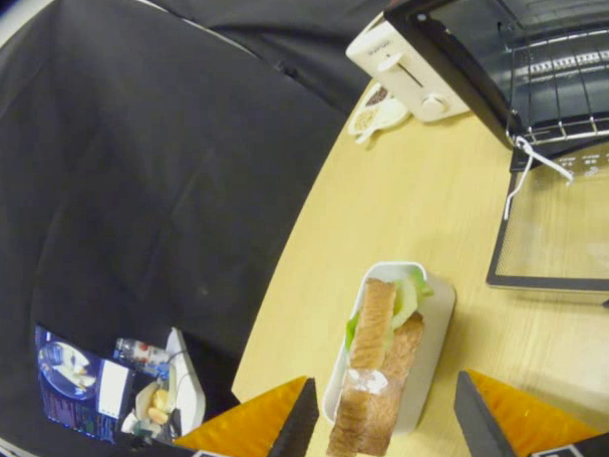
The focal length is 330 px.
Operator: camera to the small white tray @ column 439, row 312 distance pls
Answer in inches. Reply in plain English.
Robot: From the lens, the small white tray @ column 439, row 312 is about 8.7 in away.
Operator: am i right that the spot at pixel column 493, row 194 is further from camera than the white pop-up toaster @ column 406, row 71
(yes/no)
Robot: No.
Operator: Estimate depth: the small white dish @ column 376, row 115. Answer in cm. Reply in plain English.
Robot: Seen from the camera, the small white dish @ column 376, row 115 lies at a depth of 50.5 cm.
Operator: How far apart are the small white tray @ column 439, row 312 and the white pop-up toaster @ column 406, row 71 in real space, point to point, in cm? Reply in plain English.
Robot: A string stretched from the small white tray @ column 439, row 312 to the white pop-up toaster @ column 406, row 71 would measure 28.9 cm.
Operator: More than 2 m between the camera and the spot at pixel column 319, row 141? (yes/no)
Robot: No.
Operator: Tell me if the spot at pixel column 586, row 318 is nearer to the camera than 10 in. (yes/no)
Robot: Yes.
